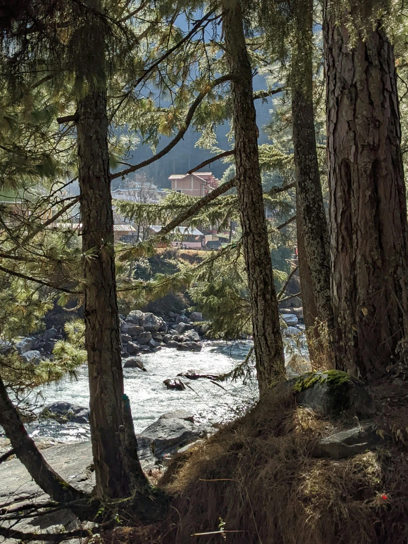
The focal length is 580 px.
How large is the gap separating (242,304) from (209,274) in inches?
29.2

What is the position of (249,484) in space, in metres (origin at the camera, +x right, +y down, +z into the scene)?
(0.27, 1.26, 3.59)

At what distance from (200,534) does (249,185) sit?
162 inches

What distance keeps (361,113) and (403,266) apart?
124 centimetres

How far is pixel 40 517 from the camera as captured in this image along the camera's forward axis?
5529mm

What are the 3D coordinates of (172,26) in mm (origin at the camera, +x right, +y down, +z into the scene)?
(-336, -2651, 6078)

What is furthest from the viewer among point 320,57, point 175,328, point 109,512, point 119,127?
point 175,328

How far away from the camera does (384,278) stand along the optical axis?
14.7ft

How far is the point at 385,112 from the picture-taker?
14.6 ft

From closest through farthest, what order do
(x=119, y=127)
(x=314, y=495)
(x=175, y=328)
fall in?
1. (x=314, y=495)
2. (x=119, y=127)
3. (x=175, y=328)

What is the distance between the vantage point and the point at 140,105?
21.3ft

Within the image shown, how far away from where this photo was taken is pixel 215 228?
467 inches

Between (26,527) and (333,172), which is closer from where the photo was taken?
(333,172)

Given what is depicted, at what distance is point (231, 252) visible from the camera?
886 cm

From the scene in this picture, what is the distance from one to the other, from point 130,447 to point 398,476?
6.81 ft

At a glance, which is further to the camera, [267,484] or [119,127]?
[119,127]

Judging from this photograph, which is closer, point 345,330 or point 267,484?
point 267,484

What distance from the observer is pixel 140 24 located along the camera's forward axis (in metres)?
6.44

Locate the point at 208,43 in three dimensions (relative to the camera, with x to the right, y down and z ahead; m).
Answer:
(0.04, -2.11, 5.23)

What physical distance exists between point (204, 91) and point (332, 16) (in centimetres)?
300

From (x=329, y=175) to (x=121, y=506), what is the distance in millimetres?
2910

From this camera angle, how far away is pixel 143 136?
7.44 meters

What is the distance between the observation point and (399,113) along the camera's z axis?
455 centimetres
